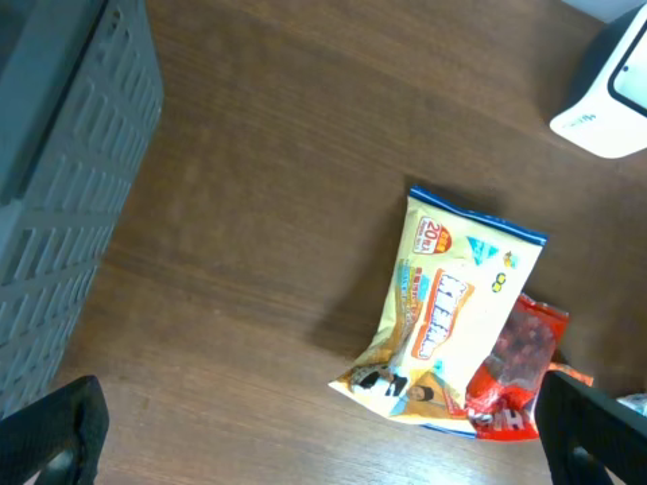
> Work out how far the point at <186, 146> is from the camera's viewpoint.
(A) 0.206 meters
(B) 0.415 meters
B
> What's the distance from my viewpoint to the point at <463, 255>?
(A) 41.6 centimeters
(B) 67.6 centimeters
A
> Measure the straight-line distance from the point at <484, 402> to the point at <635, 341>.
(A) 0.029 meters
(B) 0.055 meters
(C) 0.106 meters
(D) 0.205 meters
D
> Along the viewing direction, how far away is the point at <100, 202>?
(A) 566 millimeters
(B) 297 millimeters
B
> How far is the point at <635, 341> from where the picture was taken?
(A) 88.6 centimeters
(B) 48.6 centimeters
B
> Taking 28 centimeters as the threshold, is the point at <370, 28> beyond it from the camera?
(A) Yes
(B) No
A
